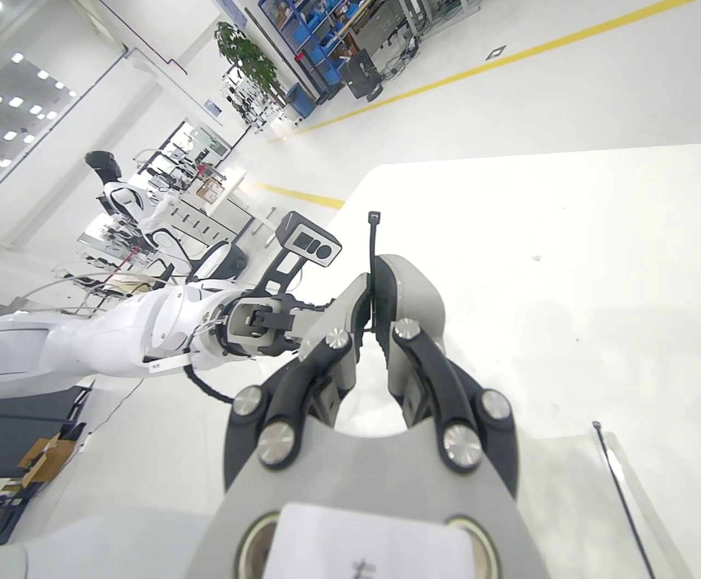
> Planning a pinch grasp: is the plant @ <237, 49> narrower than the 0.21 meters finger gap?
no
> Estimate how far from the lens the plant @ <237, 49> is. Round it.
4.0 meters
